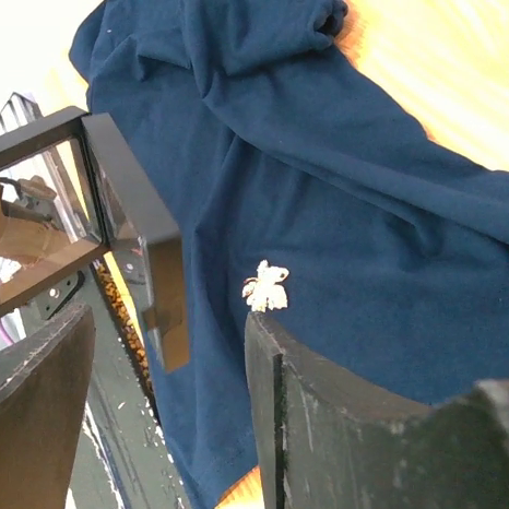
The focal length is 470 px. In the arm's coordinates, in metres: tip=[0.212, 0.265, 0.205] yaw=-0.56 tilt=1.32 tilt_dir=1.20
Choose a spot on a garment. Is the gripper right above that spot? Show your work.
Garment: at (405, 219)
Where the gripper would land: (167, 316)
Offset right in the image ≈ 0.042 m
Offset up in the image ≈ 0.090 m
Image right, in the arm's axes = (cos(yaw), sin(yaw)) = (cos(-0.56), sin(-0.56)) = (0.847, -0.531)
Image up, in the arm's axes = (-sin(yaw), cos(yaw)) = (0.531, 0.847)
Move = offset right × image right + offset up × image up = 0.042 × (0.847, -0.531) + 0.090 × (0.531, 0.847) = (0.083, 0.054) m
Goal = tip + move = (0.212, 0.265) + (0.083, 0.054) = (0.295, 0.319) m
Length of the move = √(0.083² + 0.054²) = 0.099 m
Lined up (within 0.02 m)? 0.099 ≥ 0.02, so no
